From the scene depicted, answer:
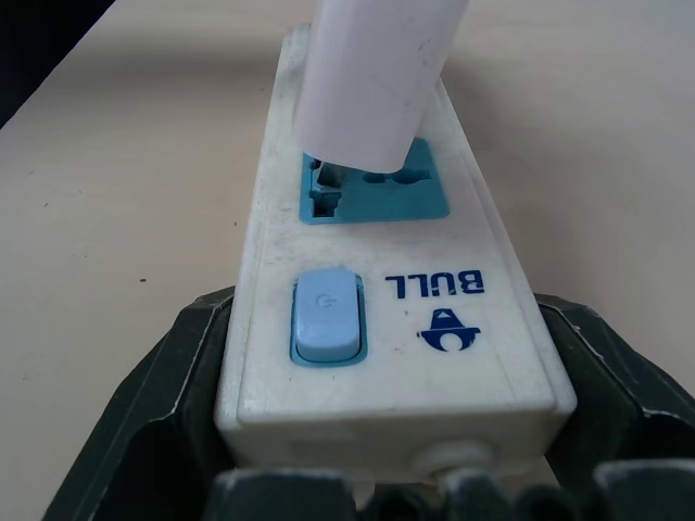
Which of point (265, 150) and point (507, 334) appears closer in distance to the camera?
point (507, 334)

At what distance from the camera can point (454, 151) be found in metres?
0.108

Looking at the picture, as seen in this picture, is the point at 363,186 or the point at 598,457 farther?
the point at 363,186

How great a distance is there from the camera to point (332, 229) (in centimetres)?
8.6

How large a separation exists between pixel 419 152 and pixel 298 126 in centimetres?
3.7

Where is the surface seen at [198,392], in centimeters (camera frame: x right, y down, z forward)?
(-2.0, 1.9, 6.1)

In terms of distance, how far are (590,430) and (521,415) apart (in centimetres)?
1.2

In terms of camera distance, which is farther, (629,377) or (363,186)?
(363,186)

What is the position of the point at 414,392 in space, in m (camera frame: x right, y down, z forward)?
(0.011, 0.019, 0.063)

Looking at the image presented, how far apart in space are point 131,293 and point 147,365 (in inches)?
2.78

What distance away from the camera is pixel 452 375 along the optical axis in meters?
0.065

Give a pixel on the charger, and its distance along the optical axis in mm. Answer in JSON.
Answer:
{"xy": [375, 75], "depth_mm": 71}

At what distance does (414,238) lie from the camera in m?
0.084

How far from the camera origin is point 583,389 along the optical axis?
65 mm

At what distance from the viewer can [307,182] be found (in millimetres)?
98

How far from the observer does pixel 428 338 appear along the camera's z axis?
0.069 metres

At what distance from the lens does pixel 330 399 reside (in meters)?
0.063
